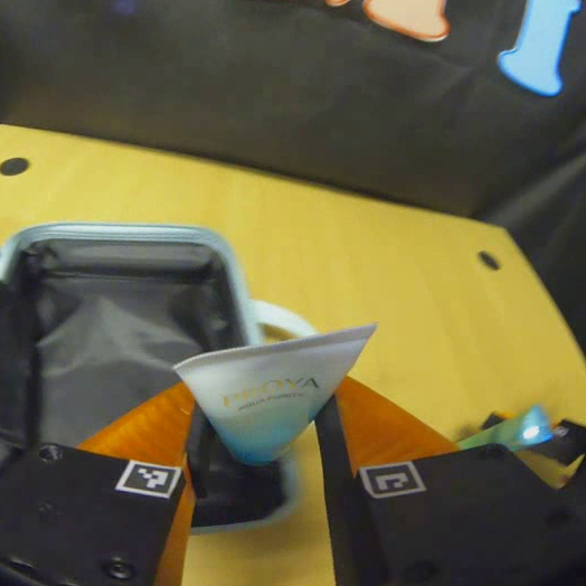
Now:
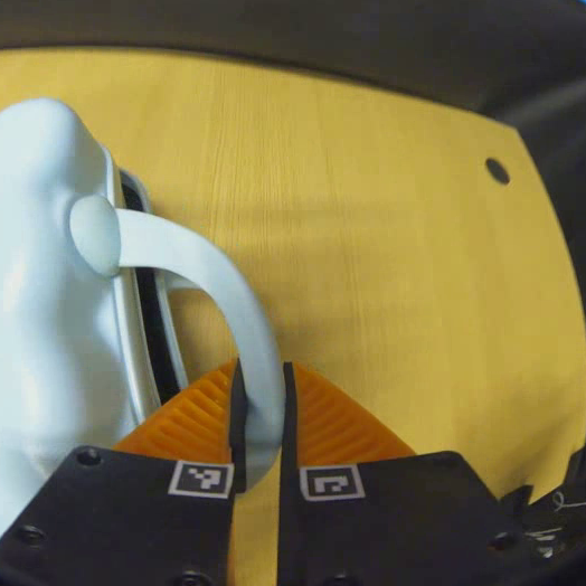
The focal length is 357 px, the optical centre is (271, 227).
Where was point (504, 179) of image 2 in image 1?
[496, 266]
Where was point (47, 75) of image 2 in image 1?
[119, 165]
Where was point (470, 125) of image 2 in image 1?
[463, 227]
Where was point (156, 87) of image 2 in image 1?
[209, 190]
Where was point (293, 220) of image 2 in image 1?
[326, 296]
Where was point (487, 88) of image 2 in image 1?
[473, 195]
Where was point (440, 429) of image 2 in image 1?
hidden
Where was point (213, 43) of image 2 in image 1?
[255, 158]
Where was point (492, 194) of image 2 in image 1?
[487, 278]
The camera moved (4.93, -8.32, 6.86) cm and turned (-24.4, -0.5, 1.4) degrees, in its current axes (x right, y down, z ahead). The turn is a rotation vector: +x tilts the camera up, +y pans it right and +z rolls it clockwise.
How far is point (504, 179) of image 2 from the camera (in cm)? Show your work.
In image 1: (496, 266)
Lens distortion: too large to triangulate
Depth by eye ≈ 50.4 cm
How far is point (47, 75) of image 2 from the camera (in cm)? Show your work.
In image 1: (119, 165)
Lens distortion: too large to triangulate
Depth by eye ≈ 37.7 cm
